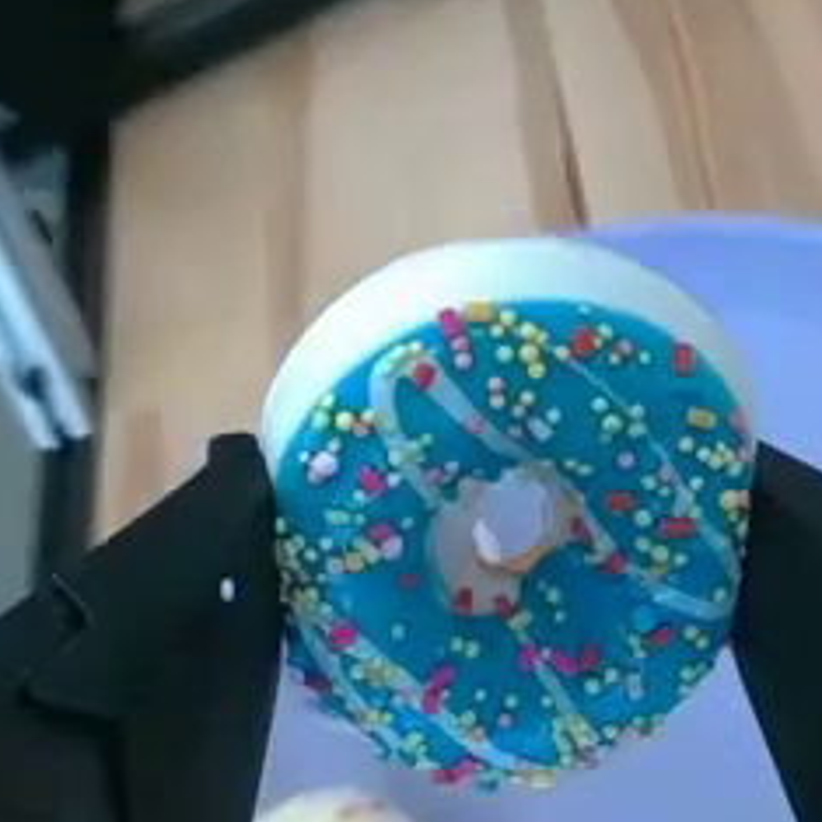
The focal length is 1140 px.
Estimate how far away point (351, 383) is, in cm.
9.2
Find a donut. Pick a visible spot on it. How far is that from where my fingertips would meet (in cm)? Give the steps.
Where the fingertips would meet: pixel (504, 478), depth ≈ 10.9 cm
Donut: pixel (508, 404), depth ≈ 9.1 cm
Forward = object depth − fingertip depth = 9.1 − 10.9 = -1.8 cm
Right of the fingertips ≈ -0.1 cm
Down from the fingertips ≈ -0.9 cm
Total distance = √(forward² + right² + down²) = √((-1.8)² + (-0.1)² + (-0.9)²) = 2.0 cm
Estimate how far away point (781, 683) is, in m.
0.090
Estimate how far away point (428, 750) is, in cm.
9.9
